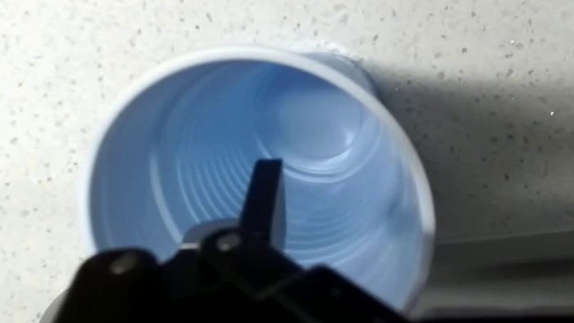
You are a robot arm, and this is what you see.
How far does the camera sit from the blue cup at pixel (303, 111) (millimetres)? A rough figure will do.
253 mm
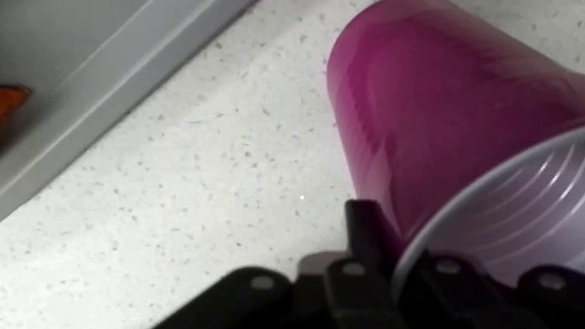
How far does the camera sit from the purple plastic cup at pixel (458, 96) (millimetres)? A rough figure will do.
148 mm
